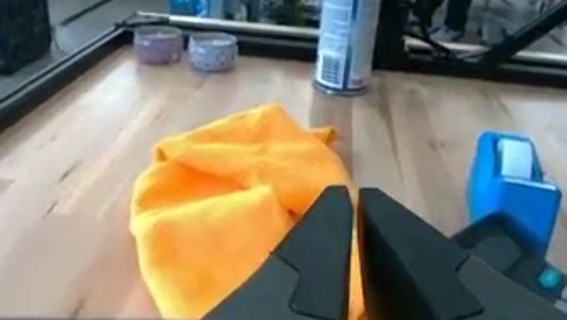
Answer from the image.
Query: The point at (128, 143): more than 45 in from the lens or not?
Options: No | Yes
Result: No
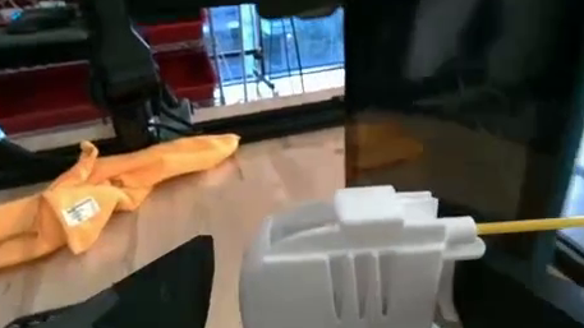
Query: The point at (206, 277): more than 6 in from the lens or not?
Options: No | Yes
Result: No
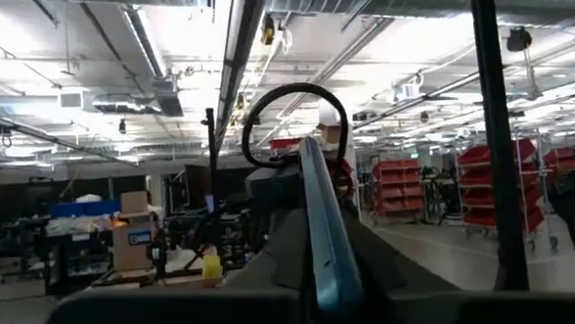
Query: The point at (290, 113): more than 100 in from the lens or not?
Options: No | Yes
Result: Yes
